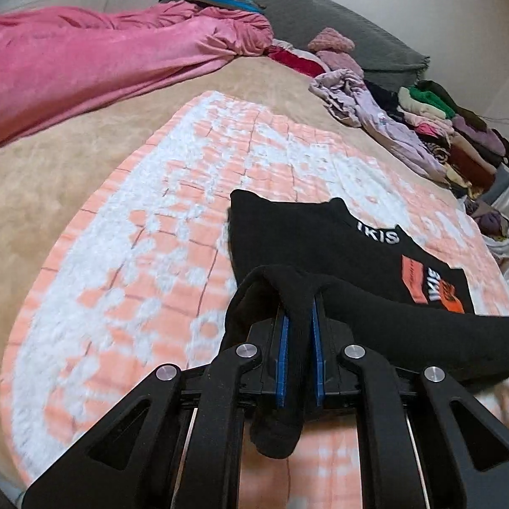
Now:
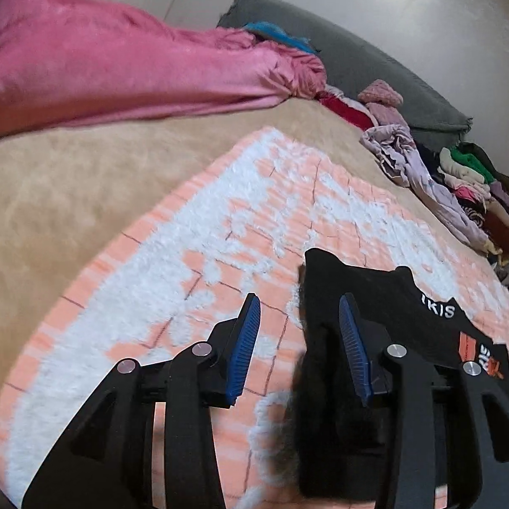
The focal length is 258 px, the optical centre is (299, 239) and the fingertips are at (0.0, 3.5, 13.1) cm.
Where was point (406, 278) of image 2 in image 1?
[339, 208]
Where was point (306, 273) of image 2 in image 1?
[232, 213]
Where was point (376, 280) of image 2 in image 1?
[306, 213]
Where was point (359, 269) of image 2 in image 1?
[286, 204]
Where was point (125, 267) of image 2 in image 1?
[85, 233]
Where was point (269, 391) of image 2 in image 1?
[201, 312]
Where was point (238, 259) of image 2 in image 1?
[173, 210]
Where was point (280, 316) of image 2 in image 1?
[210, 251]
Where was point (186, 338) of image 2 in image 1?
[133, 277]
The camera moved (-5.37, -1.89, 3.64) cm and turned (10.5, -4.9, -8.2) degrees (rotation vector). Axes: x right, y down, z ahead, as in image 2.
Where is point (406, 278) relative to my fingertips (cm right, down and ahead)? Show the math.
In image 1: (339, 208)
Lens distortion: too large to triangulate
Depth by eye: about 30.9 cm
Right of the camera: about 13.8 cm
Down from the camera: about 5.1 cm
Offset = (right, down, depth) - fingertips = (13.8, 5.1, 30.9) - (0.0, 3.5, 13.1) = (13.8, 1.6, 17.8) cm
Between the fingers? no
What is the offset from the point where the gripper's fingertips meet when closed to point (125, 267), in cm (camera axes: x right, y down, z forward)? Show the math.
In image 1: (85, 233)
Lens distortion: too large to triangulate
Depth by eye: about 16.0 cm
Right of the camera: about -13.0 cm
Down from the camera: about 2.1 cm
Offset = (right, down, depth) - fingertips = (-13.0, 2.1, 16.0) - (0.0, 3.5, 13.1) = (-13.0, -1.4, 2.9) cm
Between the fingers? no
